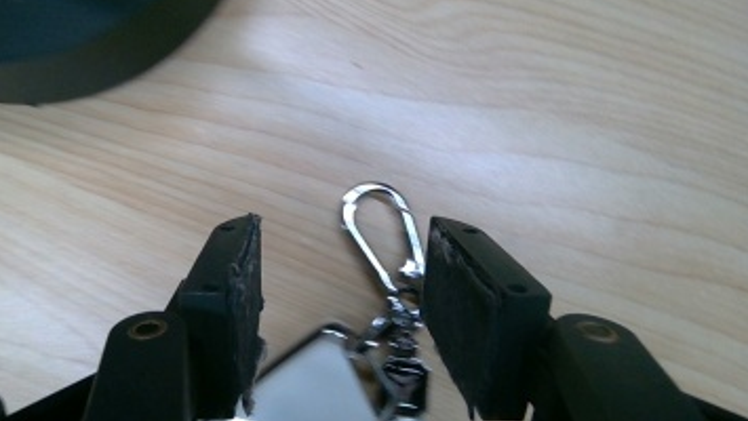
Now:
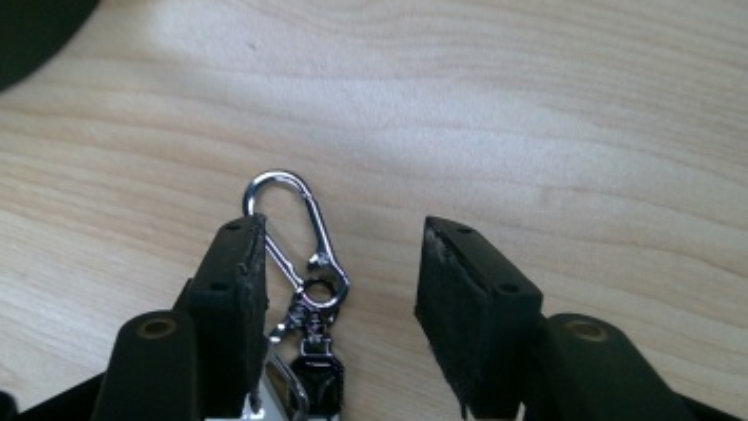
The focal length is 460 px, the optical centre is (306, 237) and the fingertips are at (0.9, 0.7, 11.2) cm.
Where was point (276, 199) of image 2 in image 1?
[373, 210]
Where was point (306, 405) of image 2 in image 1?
[393, 407]
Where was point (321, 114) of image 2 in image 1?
[417, 134]
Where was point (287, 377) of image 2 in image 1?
[379, 380]
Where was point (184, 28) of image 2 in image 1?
[293, 42]
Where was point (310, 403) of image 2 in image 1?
[397, 405]
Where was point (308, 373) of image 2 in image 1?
[396, 377]
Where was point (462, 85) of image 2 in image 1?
[550, 118]
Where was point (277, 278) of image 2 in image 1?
[370, 286]
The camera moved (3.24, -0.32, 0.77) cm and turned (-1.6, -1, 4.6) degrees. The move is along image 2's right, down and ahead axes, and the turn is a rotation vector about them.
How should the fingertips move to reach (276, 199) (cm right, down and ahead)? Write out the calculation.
Match in image 1: (373, 210)
Lens distortion: small
Corrected for the turn = (373, 210) rotated by (1.6, 1, -4.6) degrees = (378, 191)
Parallax in x = 378 - 276 = 102 px
Pixels from centre = 378 - 306 = 72 px
Depth = (focal length × move right - pixels from centre × move ahead) / parallax = (460 × 3.24 - 72 × 0.77) / 102 = (1490.4 - 55.44) / 102 = 1434.96 / 102 = 14.1 cm
Right of the camera = (x - centre x) × depth / focal length = (276 - 306) × 14.1 / 460 = -0.9 cm
Down from the camera = (y - centre y) × depth / focal length = (199 - 237) × 14.1 / 460 = -1.2 cm
From the fingertips = (right, down, depth) - fingertips = (-0.9, -1.2, 14.1) - (0.9, 0.7, 11.2) = (-1.8, -1.9, 2.9) cm
Between the fingers? no
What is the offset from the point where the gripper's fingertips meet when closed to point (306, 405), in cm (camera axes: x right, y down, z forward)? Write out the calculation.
Match in image 1: (393, 407)
Lens distortion: small
Corrected for the turn = (393, 407) rotated by (1.6, 1, -4.6) degrees = (413, 385)
Parallax in x = 413 - 306 = 107 px
Pixels from centre = 413 - 306 = 107 px
Depth = (focal length × move right - pixels from centre × move ahead) / parallax = (460 × 3.24 - 107 × 0.77) / 107 = (1490.4 - 82.39) / 107 = 1408.01 / 107 = 13.2 cm
Right of the camera = (x - centre x) × depth / focal length = (306 - 306) × 13.2 / 460 = 0.0 cm
Down from the camera = (y - centre y) × depth / focal length = (405 - 237) × 13.2 / 460 = 4.8 cm
From the fingertips = (right, down, depth) - fingertips = (0.0, 4.8, 13.2) - (0.9, 0.7, 11.2) = (-0.9, 4.1, 2.0) cm
Between the fingers? no
